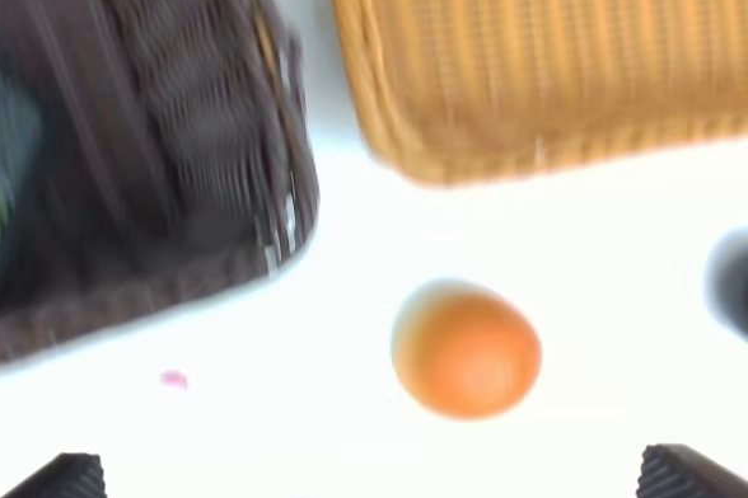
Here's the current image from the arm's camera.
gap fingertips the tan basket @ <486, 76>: 0.272 m
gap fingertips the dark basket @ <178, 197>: 0.219 m
